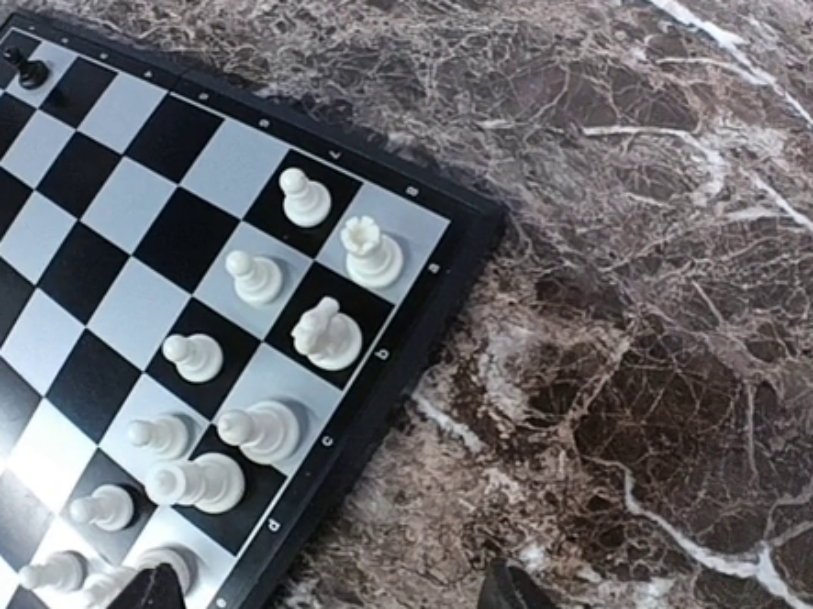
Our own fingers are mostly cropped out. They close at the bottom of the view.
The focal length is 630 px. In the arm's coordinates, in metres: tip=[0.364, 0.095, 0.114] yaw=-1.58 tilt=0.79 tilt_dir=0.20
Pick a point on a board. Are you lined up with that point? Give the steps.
Board: at (57, 226)
Going straight down, the gripper lands at: (399, 545)
Gap right in the picture ≈ -0.131 m
Gap up in the picture ≈ 0.117 m
Picture right, in the arm's axes = (cos(yaw), sin(yaw)) = (cos(-1.58), sin(-1.58)) = (-0.009, -1.000)
Picture up, in the arm's axes = (-sin(yaw), cos(yaw)) = (1.000, -0.009)
Move = gap right × picture right + gap up × picture up = -0.131 × (-0.009, -1.000) + 0.117 × (1.000, -0.009) = (0.118, 0.130) m
Target = tip + move = (0.364, 0.095) + (0.118, 0.130) = (0.482, 0.225) m
Length of the move = √(0.118² + 0.130²) = 0.176 m
Lined up (within 0.02 m)? 0.176 ≥ 0.02, so no
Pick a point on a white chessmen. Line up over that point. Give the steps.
White chessmen: at (327, 334)
Going straight down, the gripper lands at: (399, 545)
Gap right in the picture ≈ -0.015 m
Gap up in the picture ≈ 0.061 m
Picture right, in the arm's axes = (cos(yaw), sin(yaw)) = (cos(-1.58), sin(-1.58)) = (-0.009, -1.000)
Picture up, in the arm's axes = (-sin(yaw), cos(yaw)) = (1.000, -0.009)
Move = gap right × picture right + gap up × picture up = -0.015 × (-0.009, -1.000) + 0.061 × (1.000, -0.009) = (0.061, 0.014) m
Target = tip + move = (0.364, 0.095) + (0.061, 0.014) = (0.425, 0.109) m
Length of the move = √(0.061² + 0.014²) = 0.063 m
Lined up before the move (within 0.02 m)? 0.063 ≥ 0.02, so no
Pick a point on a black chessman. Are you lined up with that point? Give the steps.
Black chessman: at (33, 70)
Going straight down, the gripper lands at: (399, 545)
Gap right in the picture ≈ -0.159 m
Gap up in the picture ≈ 0.198 m
Picture right, in the arm's axes = (cos(yaw), sin(yaw)) = (cos(-1.58), sin(-1.58)) = (-0.009, -1.000)
Picture up, in the arm's axes = (-sin(yaw), cos(yaw)) = (1.000, -0.009)
Move = gap right × picture right + gap up × picture up = -0.159 × (-0.009, -1.000) + 0.198 × (1.000, -0.009) = (0.199, 0.157) m
Target = tip + move = (0.364, 0.095) + (0.199, 0.157) = (0.563, 0.252) m
Length of the move = √(0.199² + 0.157²) = 0.253 m
Lined up (within 0.02 m)? 0.253 ≥ 0.02, so no
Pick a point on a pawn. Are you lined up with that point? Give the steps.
Pawn: at (195, 354)
Going straight down, the gripper lands at: (399, 545)
Gap right in the picture ≈ -0.059 m
Gap up in the picture ≈ 0.059 m
Picture right, in the arm's axes = (cos(yaw), sin(yaw)) = (cos(-1.58), sin(-1.58)) = (-0.009, -1.000)
Picture up, in the arm's axes = (-sin(yaw), cos(yaw)) = (1.000, -0.009)
Move = gap right × picture right + gap up × picture up = -0.059 × (-0.009, -1.000) + 0.059 × (1.000, -0.009) = (0.060, 0.058) m
Target = tip + move = (0.364, 0.095) + (0.060, 0.058) = (0.424, 0.153) m
Length of the move = √(0.060² + 0.058²) = 0.083 m
Lined up (within 0.02 m)? 0.083 ≥ 0.02, so no
